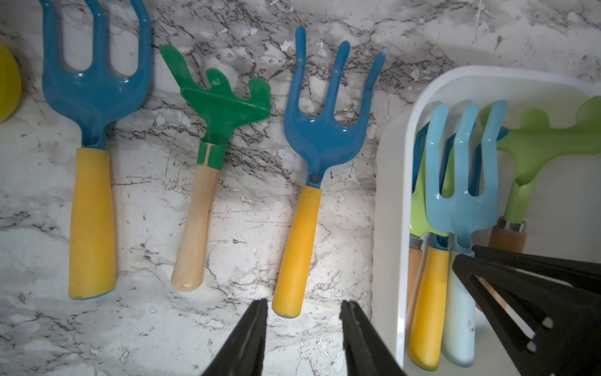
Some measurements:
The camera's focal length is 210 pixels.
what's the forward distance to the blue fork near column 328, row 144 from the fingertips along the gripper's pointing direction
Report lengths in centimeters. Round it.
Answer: Approximately 12 cm.
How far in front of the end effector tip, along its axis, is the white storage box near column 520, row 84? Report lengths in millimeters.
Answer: Something like 96 mm.
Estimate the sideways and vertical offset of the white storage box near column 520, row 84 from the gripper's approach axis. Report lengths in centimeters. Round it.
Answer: Aligning the claw with the white storage box near column 520, row 84 in the gripper frame takes 15 cm right and 8 cm up.
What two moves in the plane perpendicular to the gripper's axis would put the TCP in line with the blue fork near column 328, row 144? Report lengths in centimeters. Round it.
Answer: The alignment correction needed for the blue fork near column 328, row 144 in gripper coordinates is 2 cm right and 4 cm up.
